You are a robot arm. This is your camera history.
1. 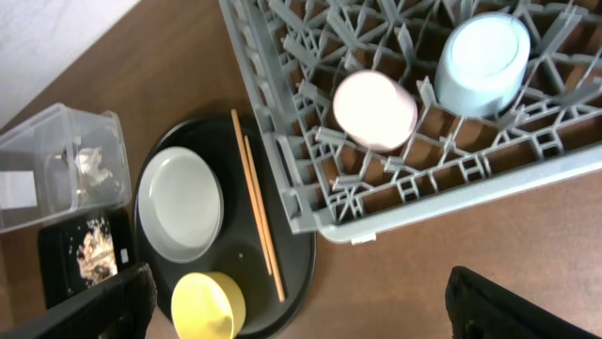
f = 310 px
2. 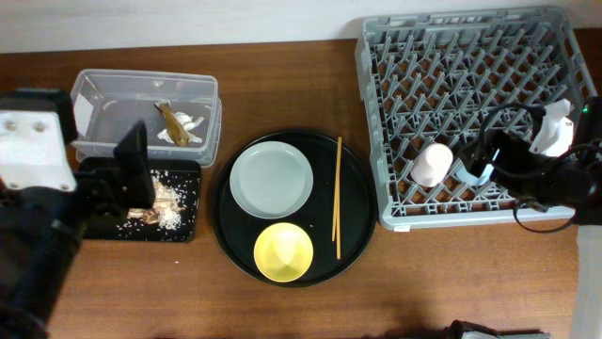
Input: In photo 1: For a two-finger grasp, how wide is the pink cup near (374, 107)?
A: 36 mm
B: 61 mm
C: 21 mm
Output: B: 61 mm
